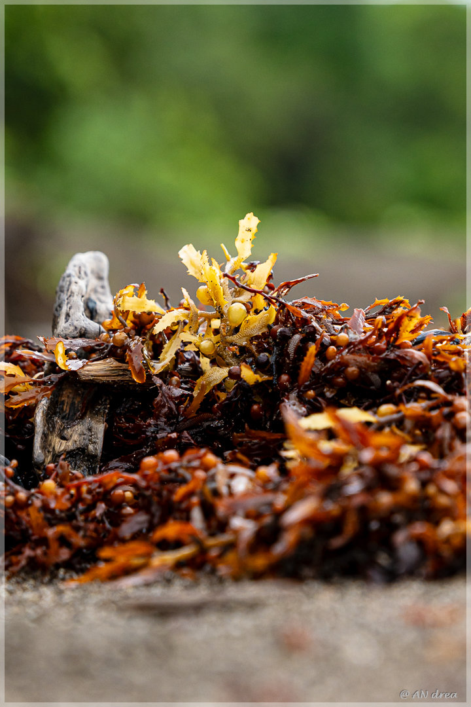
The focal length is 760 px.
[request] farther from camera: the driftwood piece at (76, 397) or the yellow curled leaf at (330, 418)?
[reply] the driftwood piece
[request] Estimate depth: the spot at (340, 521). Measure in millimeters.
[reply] 224 millimeters
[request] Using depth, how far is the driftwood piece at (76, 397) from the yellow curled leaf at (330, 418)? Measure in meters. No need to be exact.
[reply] 0.14 meters
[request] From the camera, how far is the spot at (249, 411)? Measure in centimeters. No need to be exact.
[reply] 32 centimeters
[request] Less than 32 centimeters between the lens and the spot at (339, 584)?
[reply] yes
